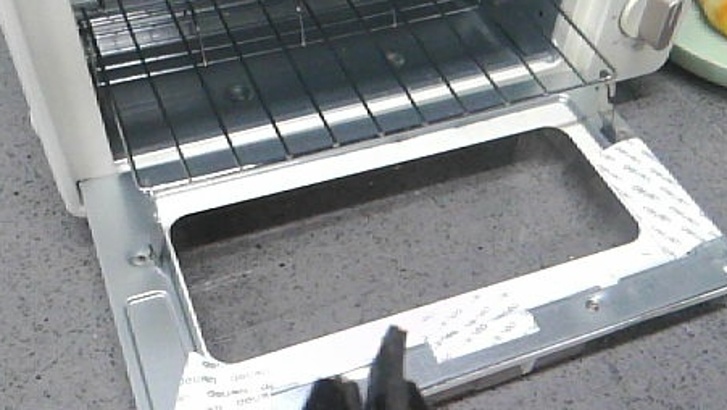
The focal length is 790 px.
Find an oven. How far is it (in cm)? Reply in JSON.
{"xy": [249, 76], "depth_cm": 44.3}
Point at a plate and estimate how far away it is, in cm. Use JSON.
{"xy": [703, 52], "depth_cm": 54.5}
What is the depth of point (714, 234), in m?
0.386
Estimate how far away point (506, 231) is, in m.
0.434
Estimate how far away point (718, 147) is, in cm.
48.8
